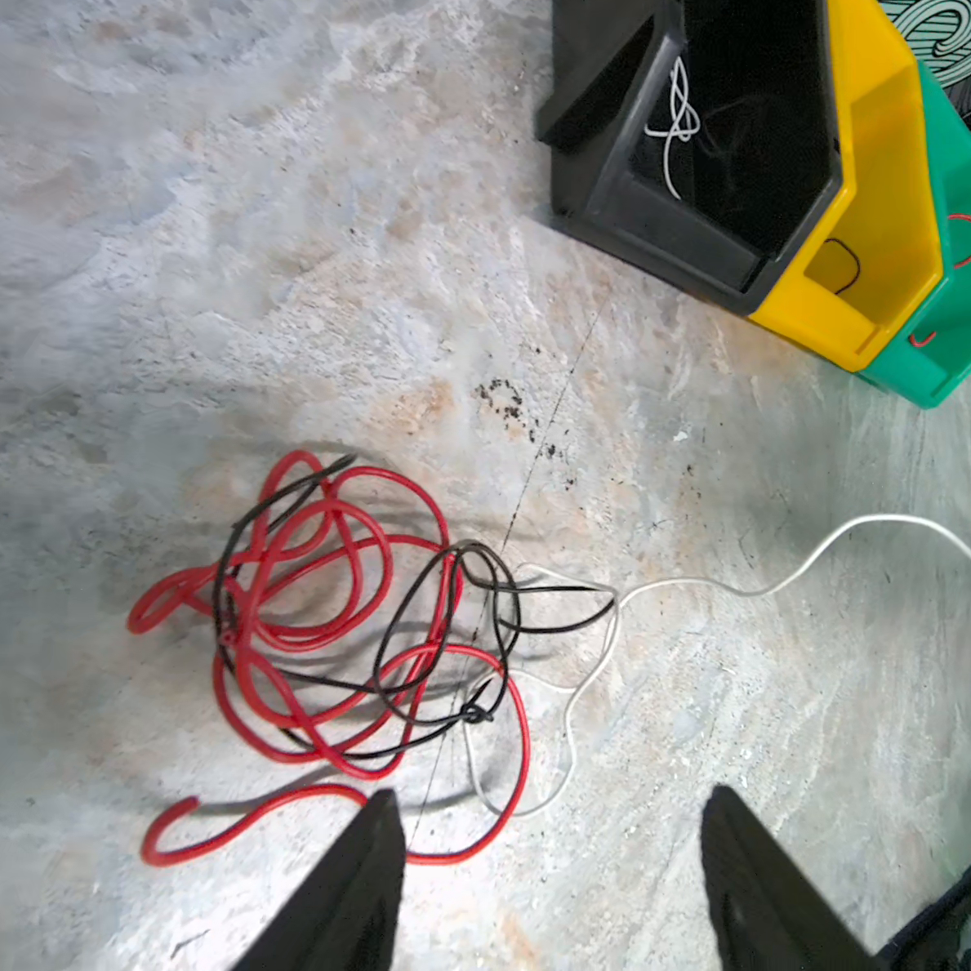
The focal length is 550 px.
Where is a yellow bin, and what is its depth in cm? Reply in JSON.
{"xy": [866, 268], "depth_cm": 35.1}
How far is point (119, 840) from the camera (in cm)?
13.6
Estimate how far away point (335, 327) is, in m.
0.184
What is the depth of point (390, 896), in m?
0.084
